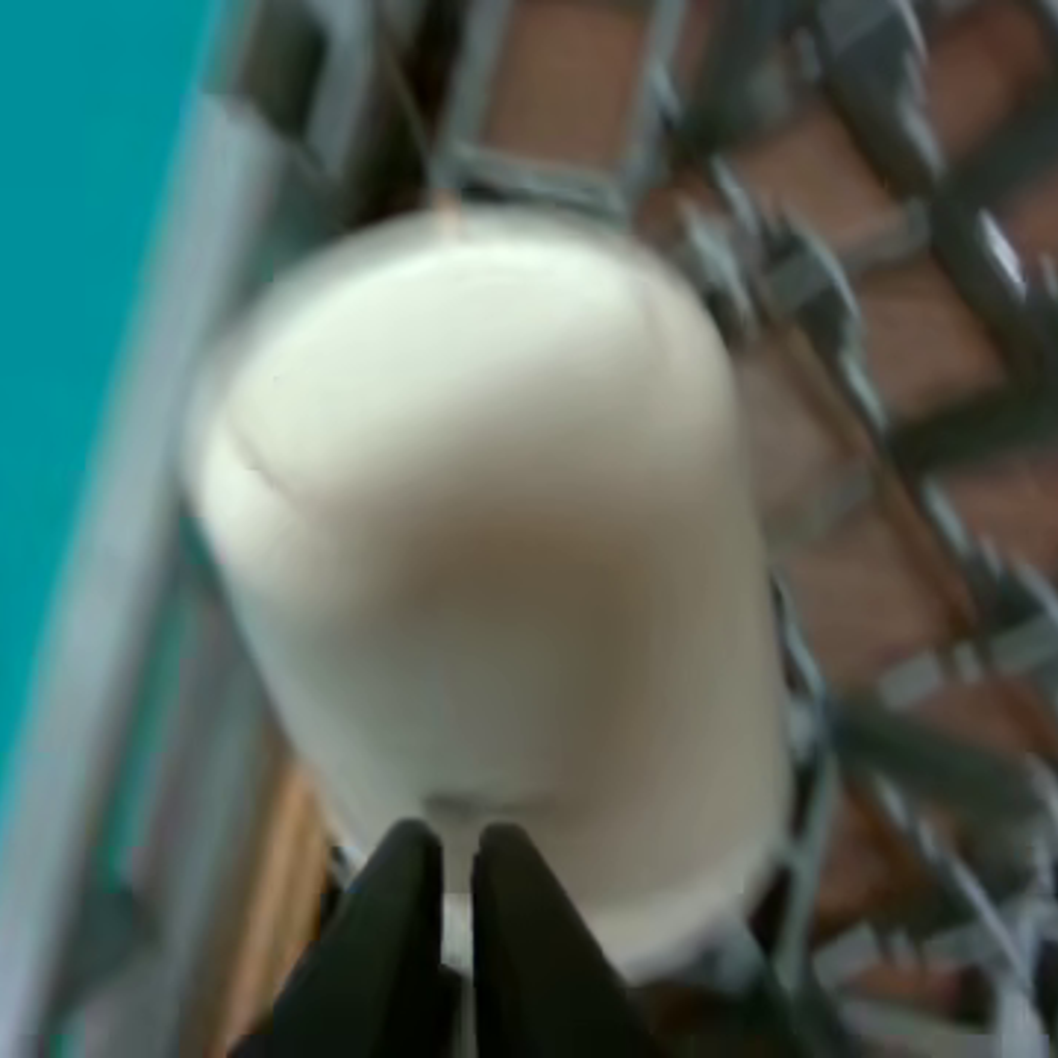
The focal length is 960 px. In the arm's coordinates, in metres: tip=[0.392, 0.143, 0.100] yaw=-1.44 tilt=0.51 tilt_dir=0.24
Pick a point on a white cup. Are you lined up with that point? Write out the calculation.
White cup: pixel (483, 357)
Spot straight below the gripper: (483, 734)
Offset right in the picture ~ 0.003 m
Offset up in the picture ~ 0.052 m
Picture right, in the arm's axes = (cos(yaw), sin(yaw)) = (cos(-1.44), sin(-1.44)) = (0.130, -0.991)
Picture up, in the arm's axes = (-sin(yaw), cos(yaw)) = (0.991, 0.130)
Move = offset right * picture right + offset up * picture up = 0.003 * (0.130, -0.991) + 0.052 * (0.991, 0.130) = (0.052, 0.004) m
New position = tip + move = (0.392, 0.143) + (0.052, 0.004) = (0.444, 0.147) m
Distance to move = sqrt(0.052**2 + 0.004**2) = 0.052 m
Lined up (within 0.02 m)? 0.052 >= 0.02, so no
